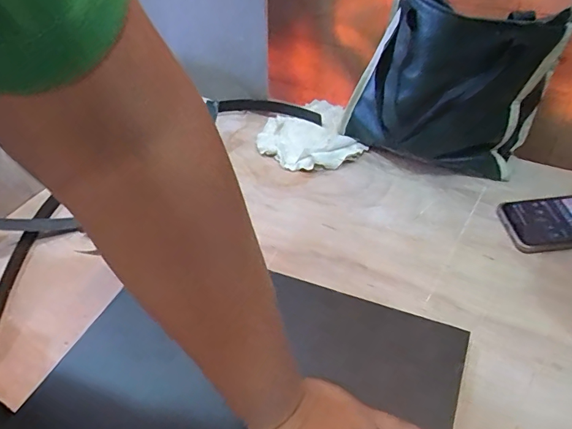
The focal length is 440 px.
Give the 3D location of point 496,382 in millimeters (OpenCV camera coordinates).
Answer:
(198, 157, 402)

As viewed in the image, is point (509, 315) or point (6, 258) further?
point (6, 258)

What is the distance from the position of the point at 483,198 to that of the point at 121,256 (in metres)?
0.487

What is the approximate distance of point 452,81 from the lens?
51.5cm

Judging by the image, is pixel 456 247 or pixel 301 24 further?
pixel 301 24

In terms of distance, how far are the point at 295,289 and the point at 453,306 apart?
173 millimetres

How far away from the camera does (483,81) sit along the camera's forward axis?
48.1 cm

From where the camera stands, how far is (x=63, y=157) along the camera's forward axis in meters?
0.200

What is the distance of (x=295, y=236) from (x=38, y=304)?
1.048ft

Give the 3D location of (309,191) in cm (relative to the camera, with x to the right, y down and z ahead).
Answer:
(3.5, -3.4, 63.6)

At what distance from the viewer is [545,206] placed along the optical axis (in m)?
0.539

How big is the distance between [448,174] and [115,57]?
525 mm

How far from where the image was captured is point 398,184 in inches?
24.43

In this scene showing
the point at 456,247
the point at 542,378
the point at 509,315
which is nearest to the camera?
the point at 542,378

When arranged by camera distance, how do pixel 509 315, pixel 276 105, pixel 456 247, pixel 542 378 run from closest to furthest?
pixel 542 378 → pixel 509 315 → pixel 456 247 → pixel 276 105

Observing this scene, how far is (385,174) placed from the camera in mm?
644

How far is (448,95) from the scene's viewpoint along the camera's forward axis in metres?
0.517

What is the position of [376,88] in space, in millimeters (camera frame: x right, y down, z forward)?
(129, -180, 618)

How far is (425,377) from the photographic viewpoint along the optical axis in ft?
1.299

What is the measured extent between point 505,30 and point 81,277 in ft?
1.887

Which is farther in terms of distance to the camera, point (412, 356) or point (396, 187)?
point (396, 187)

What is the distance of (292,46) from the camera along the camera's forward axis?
34.32 inches

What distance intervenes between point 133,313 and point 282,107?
1.432 ft
